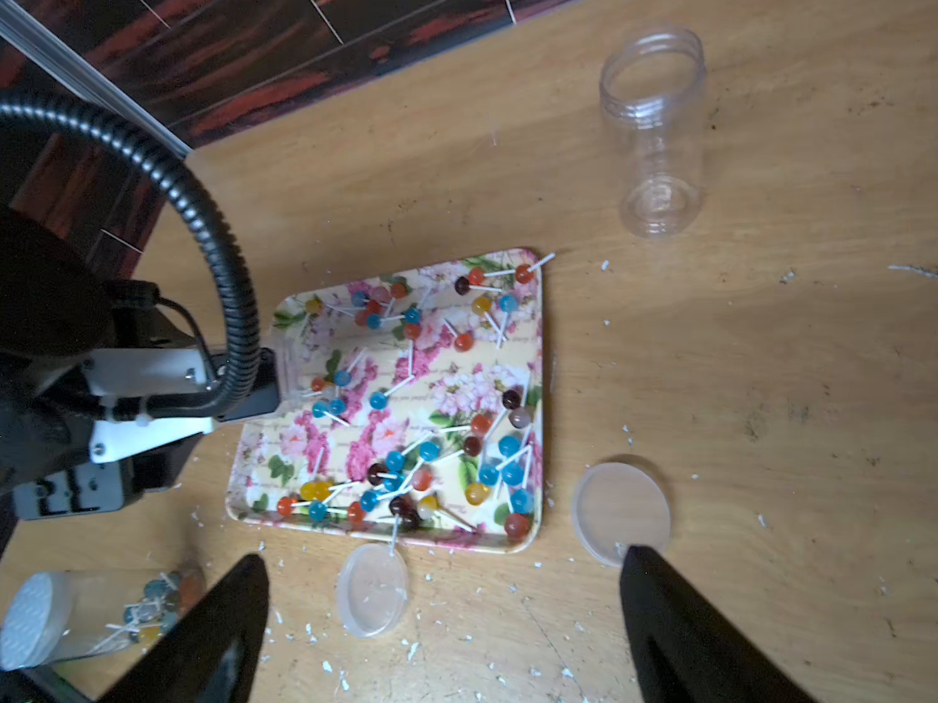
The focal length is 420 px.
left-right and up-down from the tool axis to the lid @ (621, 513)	right 4.3 in, down 4.5 in
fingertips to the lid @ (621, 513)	7.8 in
